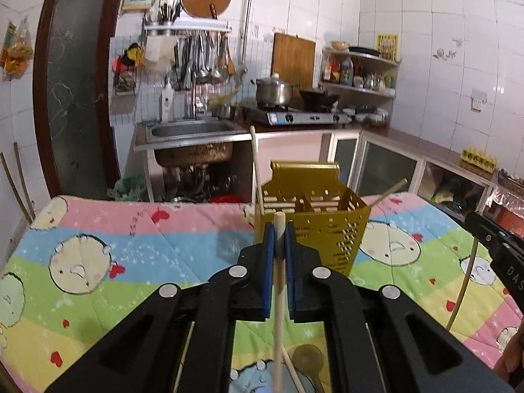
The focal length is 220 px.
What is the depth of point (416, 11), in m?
1.380
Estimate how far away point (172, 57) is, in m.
1.115
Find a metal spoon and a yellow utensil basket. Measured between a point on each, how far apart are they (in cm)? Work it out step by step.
Metal spoon: pixel (308, 358), depth ≈ 19.2 cm
Yellow utensil basket: pixel (328, 215), depth ≈ 26.9 cm
Difference in the image plane ≈ 16.3 cm
Depth difference = 26.9 − 19.2 = 7.7 cm
Total distance = √(difference in the image plane² + depth difference²) = √(16.3² + 7.7²) = 18.0 cm
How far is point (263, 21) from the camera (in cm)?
143.3
